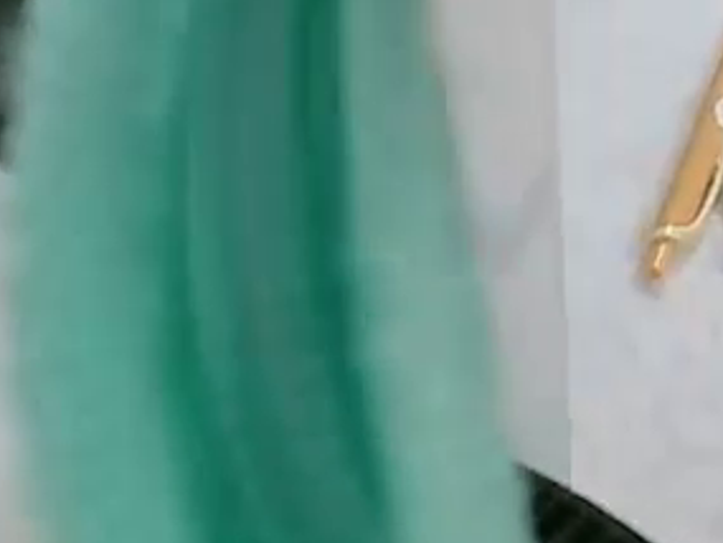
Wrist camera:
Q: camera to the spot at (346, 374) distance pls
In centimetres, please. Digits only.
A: 13
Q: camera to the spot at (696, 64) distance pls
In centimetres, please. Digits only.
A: 38
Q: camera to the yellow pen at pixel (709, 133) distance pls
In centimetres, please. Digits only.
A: 35
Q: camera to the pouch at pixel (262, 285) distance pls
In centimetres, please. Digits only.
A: 13
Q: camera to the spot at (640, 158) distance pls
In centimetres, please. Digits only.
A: 36
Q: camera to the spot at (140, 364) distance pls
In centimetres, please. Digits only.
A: 14
